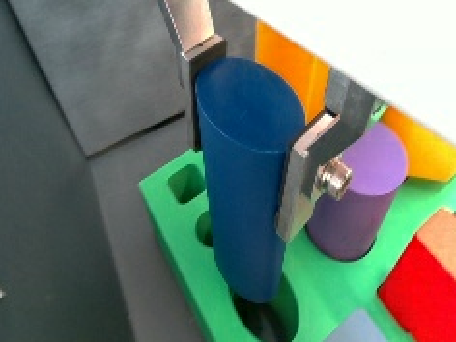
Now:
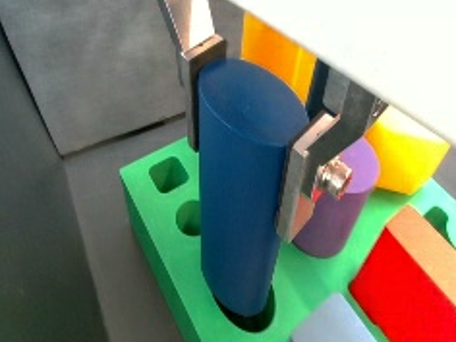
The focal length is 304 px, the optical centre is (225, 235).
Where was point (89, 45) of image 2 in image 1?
[108, 45]
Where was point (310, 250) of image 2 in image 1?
[333, 252]
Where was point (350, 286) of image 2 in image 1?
[379, 292]
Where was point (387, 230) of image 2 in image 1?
[417, 239]
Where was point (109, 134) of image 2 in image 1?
[131, 133]
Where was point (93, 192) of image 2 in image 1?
[118, 193]
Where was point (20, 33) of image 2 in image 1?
[42, 42]
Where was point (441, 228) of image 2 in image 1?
out of view
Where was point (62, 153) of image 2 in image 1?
[88, 154]
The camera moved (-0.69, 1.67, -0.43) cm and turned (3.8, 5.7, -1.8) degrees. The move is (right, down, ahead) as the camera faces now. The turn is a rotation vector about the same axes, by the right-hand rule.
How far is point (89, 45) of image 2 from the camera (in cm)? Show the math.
In image 1: (108, 45)
Lens distortion: small, but non-square pixels can throw off triangulation
Estimated depth: about 31.1 cm
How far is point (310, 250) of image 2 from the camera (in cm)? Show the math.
In image 1: (333, 252)
Lens distortion: small
With the camera's turn undone = (333, 252) rotated by (-3.8, -5.7, 1.8) degrees = (300, 274)
Parallax in y = 274 - 250 = 24 px
Pixels from centre = 274 - 235 = 39 px
Depth = (focal length * move down - pixels from centre * move ahead) / parallax = (304 * 1.67 - 39 * (-0.43)) / 24 = (507.68 - (-16.77)) / 24 = 524.45 / 24 = 21.9 cm
